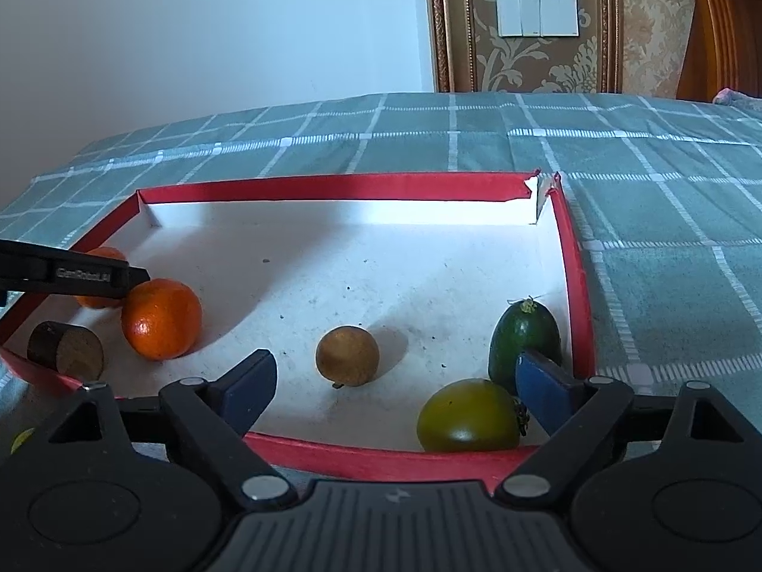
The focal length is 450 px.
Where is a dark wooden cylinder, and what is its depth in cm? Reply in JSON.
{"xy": [65, 349], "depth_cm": 17.5}
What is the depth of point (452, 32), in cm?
74.0
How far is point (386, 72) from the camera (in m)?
0.854
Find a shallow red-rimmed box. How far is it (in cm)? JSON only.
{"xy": [341, 185], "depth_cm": 29.6}
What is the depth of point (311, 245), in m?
0.285
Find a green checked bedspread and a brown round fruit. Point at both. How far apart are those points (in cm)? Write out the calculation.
Green checked bedspread: at (699, 283), depth ≈ 22.0 cm
Brown round fruit: at (346, 356), depth ≈ 17.9 cm
Offset across the image ≈ 20.2 cm
Depth offset = 22.0 − 17.9 = 4.1 cm
Distance = √(offset across the image² + depth offset²) = √(20.2² + 4.1²) = 20.6 cm
